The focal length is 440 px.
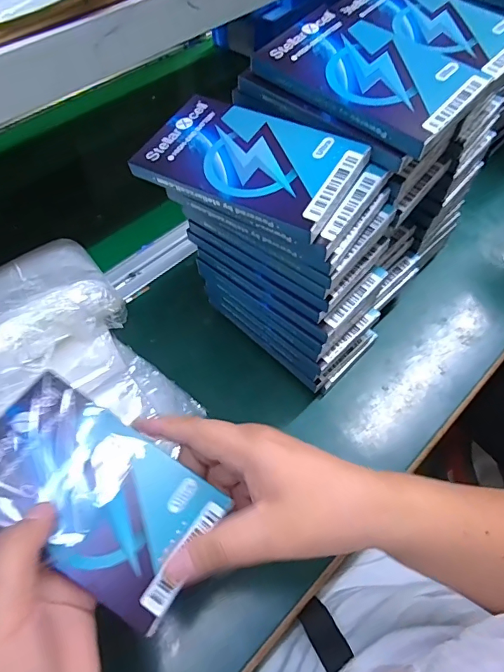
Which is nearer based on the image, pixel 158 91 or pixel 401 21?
pixel 401 21

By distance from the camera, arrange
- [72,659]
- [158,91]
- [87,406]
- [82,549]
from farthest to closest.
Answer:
[158,91] > [87,406] > [82,549] > [72,659]

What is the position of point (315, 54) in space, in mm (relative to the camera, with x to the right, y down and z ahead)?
(42, -184, 294)

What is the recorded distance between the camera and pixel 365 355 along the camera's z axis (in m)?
0.406

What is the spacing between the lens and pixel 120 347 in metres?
0.408

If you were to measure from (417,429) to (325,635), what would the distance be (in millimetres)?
176

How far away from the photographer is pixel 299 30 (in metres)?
0.307

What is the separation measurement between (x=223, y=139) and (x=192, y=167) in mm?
29

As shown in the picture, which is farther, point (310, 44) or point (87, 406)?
point (310, 44)

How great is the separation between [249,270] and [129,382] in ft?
0.451

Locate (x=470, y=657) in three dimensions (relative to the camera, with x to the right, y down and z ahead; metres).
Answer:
(0.110, 0.161, 0.219)

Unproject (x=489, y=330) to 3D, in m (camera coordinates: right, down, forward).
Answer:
(0.228, -0.005, 0.426)

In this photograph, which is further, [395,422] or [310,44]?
[395,422]

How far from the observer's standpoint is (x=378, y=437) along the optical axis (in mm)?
370

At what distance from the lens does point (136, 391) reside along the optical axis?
36.5 centimetres

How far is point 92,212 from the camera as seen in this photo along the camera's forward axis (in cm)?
65.0

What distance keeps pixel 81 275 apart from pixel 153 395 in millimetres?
128

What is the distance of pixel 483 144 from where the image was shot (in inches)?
14.75

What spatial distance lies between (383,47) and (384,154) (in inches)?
3.07

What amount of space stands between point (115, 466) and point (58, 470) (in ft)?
0.098

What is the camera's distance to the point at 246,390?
38.6 cm

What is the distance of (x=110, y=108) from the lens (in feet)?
2.025

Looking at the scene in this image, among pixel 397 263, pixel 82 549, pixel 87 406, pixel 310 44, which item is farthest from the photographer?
pixel 397 263
